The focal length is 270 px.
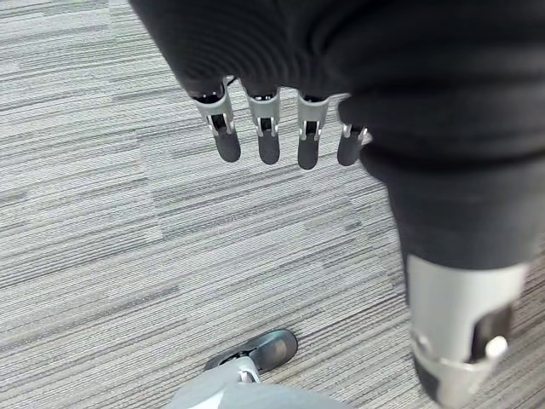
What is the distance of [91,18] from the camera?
2.110 feet

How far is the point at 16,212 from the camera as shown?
1.653 feet

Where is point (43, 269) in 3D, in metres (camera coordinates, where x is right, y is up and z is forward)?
(-0.428, -0.091, 0.485)

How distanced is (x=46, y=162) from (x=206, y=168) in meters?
0.312

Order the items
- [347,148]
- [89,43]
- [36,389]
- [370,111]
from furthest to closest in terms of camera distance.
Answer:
[89,43], [36,389], [347,148], [370,111]

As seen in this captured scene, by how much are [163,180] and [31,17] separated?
53.9cm

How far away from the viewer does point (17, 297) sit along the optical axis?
46.9 cm

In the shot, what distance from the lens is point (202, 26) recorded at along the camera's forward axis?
0.217ft

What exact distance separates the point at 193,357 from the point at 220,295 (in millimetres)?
115

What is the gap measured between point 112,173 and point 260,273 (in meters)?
0.364

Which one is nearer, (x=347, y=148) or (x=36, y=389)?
(x=347, y=148)

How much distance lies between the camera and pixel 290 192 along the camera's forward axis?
59.4 cm

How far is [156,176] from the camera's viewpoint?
55.7 cm

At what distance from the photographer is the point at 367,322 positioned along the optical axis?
1.818ft

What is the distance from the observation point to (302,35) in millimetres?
64

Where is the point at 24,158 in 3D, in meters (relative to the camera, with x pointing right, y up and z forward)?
(-0.509, 0.122, 0.532)

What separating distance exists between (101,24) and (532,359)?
1.288 meters

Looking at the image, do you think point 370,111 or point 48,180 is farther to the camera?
point 48,180

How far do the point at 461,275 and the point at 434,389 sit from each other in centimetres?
4.7

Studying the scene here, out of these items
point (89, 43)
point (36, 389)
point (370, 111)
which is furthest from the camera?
point (89, 43)

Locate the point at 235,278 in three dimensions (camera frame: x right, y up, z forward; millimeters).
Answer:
(-85, -115, 526)

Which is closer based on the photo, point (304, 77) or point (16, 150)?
point (304, 77)

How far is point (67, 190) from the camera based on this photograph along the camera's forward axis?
1.728 ft
